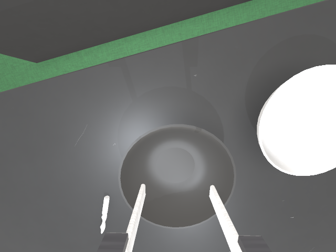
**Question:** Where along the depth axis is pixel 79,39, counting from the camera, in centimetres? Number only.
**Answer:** 67.4

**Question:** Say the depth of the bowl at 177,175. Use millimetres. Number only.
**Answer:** 226

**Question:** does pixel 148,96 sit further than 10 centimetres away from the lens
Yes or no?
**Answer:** Yes

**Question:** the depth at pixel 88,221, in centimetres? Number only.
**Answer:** 25.2

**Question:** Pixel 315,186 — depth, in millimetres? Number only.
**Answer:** 235

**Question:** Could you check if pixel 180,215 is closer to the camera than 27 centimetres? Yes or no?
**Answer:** Yes

